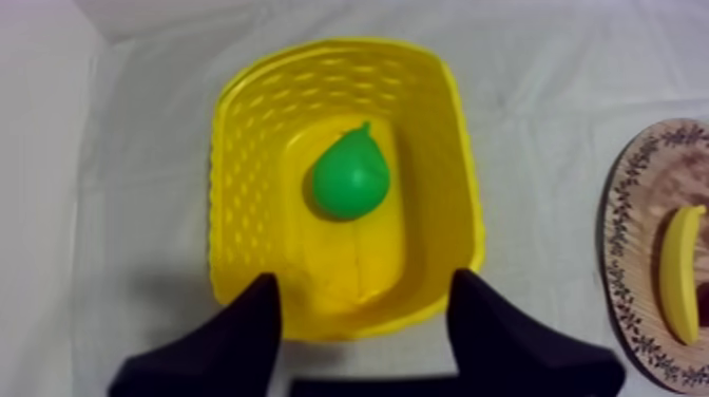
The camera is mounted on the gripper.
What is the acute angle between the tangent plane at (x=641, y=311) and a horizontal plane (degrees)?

7

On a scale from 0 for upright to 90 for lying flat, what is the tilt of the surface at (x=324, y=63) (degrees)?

4

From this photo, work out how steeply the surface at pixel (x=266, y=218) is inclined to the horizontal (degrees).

69

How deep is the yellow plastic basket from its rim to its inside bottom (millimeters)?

110

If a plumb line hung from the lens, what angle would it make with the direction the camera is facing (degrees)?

18

